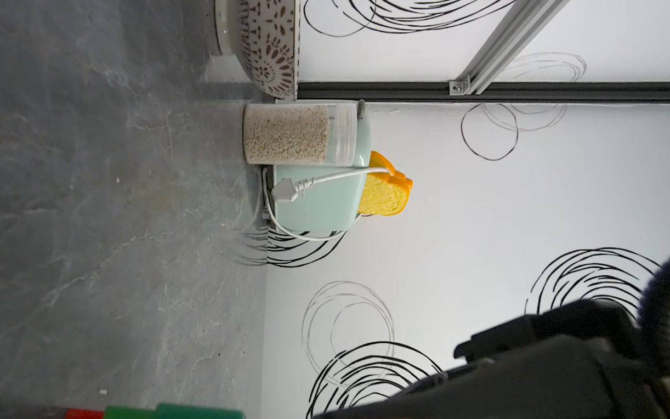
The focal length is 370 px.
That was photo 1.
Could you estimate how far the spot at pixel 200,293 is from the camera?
237 millimeters
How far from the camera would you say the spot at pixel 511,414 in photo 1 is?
109 millimeters
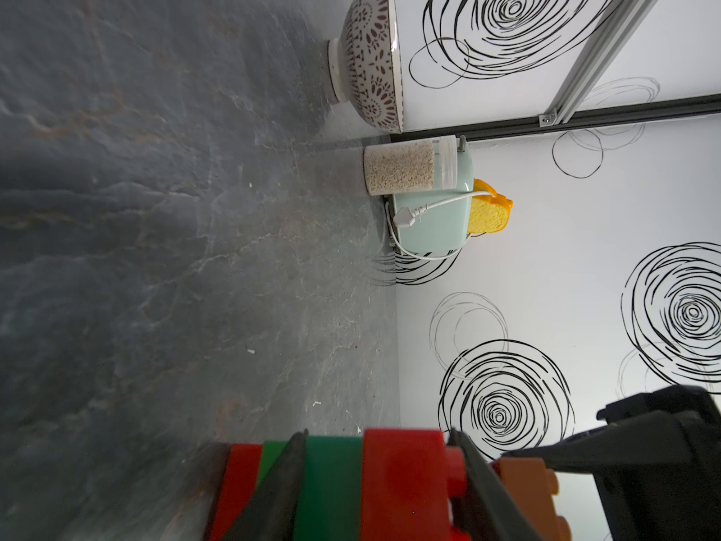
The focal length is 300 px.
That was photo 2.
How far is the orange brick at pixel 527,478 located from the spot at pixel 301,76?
251 millimeters
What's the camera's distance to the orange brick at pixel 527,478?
123 millimeters
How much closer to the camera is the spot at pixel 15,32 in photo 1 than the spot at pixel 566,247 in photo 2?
626 millimeters
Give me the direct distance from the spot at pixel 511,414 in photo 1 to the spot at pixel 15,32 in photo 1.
156 millimeters
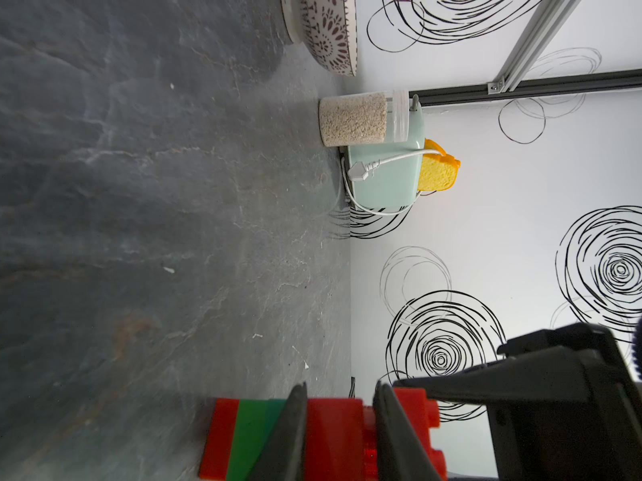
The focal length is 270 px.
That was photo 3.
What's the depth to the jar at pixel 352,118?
366 millimeters
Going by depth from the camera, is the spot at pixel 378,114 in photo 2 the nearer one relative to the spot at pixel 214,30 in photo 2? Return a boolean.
false
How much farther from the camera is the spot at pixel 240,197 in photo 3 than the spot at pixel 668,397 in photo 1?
43 millimeters
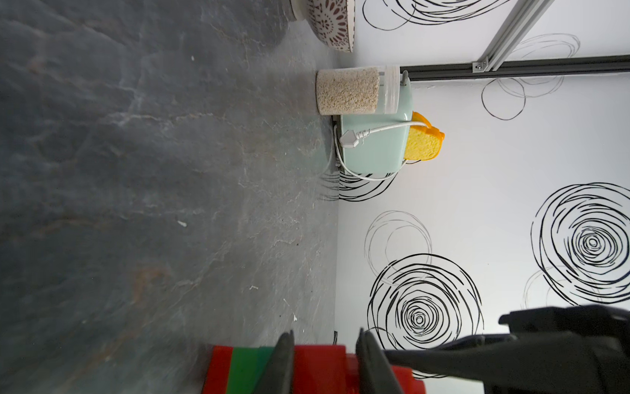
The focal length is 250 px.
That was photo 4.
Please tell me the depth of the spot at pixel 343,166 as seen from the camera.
629 millimeters
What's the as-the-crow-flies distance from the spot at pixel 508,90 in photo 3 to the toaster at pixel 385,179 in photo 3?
437 millimeters
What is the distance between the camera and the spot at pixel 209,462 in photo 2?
111 millimeters
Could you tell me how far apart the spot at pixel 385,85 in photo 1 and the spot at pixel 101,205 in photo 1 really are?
787 millimeters
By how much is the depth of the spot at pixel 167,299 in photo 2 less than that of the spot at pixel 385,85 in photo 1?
743 millimeters
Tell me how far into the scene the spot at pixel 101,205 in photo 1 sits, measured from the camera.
113 millimeters
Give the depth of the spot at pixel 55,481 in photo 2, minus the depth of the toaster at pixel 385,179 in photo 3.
-490 millimeters
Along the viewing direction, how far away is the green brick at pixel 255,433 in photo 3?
119 millimeters
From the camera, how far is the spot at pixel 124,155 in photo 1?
130 millimeters
